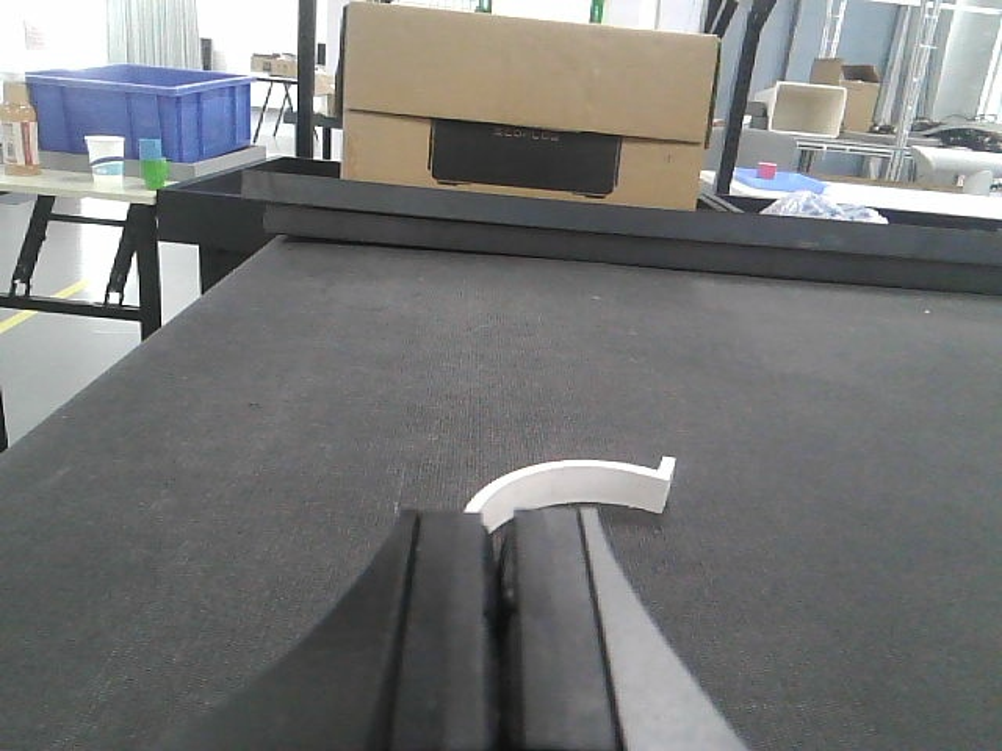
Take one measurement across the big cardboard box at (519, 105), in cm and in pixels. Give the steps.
Actual span: about 45.7 cm
Edge pixels: (343, 90), (708, 123)
Apparent span = sqrt((708 - 343)^2 + (123 - 90)^2) = 366 px
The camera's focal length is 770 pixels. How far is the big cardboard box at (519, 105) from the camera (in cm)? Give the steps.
Depth = focal length * actual span / apparent span = 770 * 45.7 / 366 = 96.1 cm
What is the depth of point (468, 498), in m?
0.43
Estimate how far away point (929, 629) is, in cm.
35.7
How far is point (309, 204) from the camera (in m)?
0.96
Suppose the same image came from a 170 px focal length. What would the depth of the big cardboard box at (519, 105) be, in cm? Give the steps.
Depth = focal length * actual span / apparent span = 170 * 45.7 / 366 = 21.2 cm
